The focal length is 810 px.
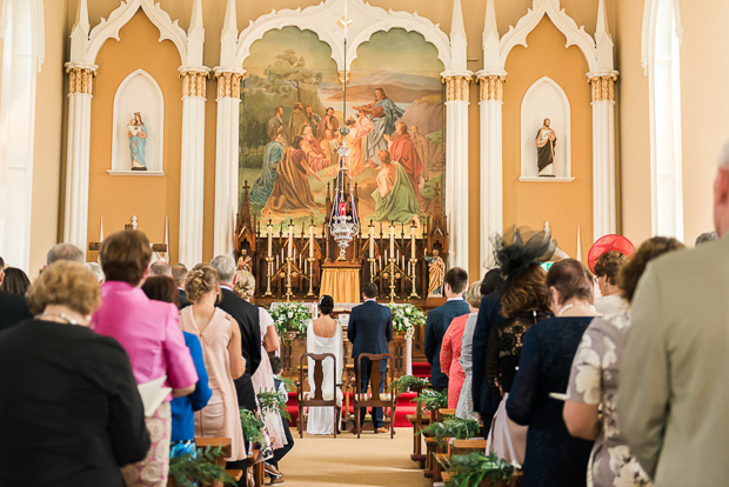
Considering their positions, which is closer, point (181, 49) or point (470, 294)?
point (470, 294)

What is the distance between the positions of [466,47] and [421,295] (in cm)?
480

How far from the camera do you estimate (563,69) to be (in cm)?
1548

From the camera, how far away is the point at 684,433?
2.11 m

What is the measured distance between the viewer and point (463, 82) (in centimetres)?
1522

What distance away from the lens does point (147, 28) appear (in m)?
15.3

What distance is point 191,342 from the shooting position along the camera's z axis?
4.20 meters

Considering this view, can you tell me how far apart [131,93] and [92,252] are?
306 centimetres

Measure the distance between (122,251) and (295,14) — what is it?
13007 millimetres

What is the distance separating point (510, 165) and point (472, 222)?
4.32ft

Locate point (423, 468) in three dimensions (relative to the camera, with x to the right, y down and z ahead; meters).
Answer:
(0.61, 2.31, 8.31)

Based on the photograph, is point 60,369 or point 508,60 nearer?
point 60,369

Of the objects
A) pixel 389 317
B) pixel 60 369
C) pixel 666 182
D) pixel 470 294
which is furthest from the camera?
pixel 666 182

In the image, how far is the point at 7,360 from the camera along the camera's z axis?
2770 mm

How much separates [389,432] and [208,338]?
239 inches

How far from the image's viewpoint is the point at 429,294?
1448 centimetres

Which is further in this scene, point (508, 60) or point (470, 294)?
point (508, 60)

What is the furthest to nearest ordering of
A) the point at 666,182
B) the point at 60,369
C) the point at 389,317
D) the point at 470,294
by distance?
the point at 666,182 > the point at 389,317 > the point at 470,294 > the point at 60,369

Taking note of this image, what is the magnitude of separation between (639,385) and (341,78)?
1396 centimetres

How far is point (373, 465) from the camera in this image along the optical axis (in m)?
8.35

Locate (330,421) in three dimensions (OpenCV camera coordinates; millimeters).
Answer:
(-425, 2260, 10266)

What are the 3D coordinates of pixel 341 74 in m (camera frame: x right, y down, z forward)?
(-0.44, -3.25, 15.59)

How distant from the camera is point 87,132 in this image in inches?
584
